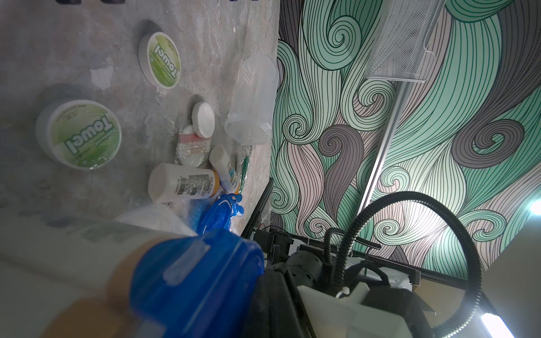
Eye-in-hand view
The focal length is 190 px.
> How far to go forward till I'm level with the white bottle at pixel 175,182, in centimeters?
~11.3 centimeters
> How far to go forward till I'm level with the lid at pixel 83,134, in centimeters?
~6.3 centimeters
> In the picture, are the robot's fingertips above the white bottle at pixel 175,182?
no
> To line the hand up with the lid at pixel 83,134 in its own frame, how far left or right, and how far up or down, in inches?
4.9 inches left, then 2.0 inches up
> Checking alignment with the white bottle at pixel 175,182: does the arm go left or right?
left
